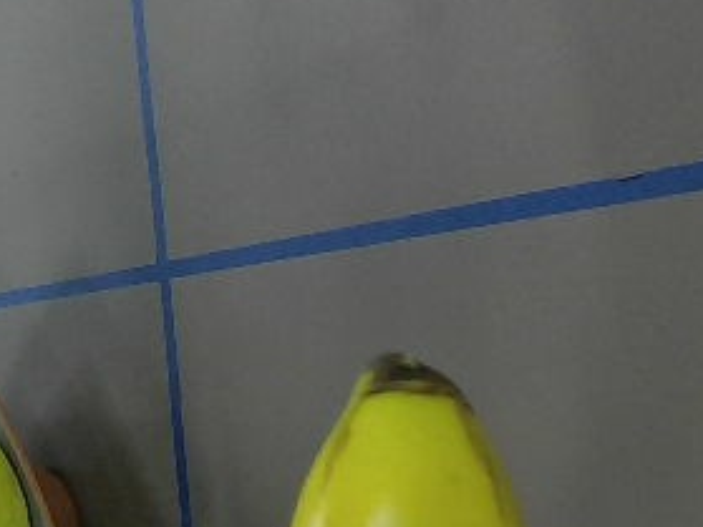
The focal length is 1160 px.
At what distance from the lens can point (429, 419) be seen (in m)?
0.16

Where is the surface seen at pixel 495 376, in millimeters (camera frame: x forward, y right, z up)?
(479, 58, -46)

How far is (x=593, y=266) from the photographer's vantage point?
1.446 ft

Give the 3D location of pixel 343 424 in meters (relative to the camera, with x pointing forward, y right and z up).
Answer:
(0.164, -0.001, -0.023)

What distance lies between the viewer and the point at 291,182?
565 mm

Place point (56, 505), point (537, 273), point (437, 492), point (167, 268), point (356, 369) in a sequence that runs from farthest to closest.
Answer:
point (56, 505), point (167, 268), point (356, 369), point (537, 273), point (437, 492)

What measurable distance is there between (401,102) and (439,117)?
0.077 ft

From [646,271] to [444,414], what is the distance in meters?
0.28

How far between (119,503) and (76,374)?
86 millimetres

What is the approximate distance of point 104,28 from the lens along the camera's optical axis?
0.68 meters

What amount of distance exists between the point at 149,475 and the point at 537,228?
313mm

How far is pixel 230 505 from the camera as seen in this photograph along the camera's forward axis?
614 mm

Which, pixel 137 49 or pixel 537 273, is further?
pixel 137 49

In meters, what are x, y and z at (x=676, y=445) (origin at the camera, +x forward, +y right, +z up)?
(0.419, 0.115, -0.064)

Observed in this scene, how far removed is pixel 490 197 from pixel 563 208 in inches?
1.42

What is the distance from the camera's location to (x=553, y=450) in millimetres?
459

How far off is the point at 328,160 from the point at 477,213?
0.306 ft

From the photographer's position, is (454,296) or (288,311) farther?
(288,311)

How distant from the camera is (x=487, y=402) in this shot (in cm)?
48.2

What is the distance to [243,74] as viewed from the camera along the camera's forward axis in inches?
23.16

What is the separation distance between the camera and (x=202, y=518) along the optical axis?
0.63m

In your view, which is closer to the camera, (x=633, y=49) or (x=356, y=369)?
(x=633, y=49)

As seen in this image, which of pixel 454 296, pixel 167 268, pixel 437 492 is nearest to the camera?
pixel 437 492
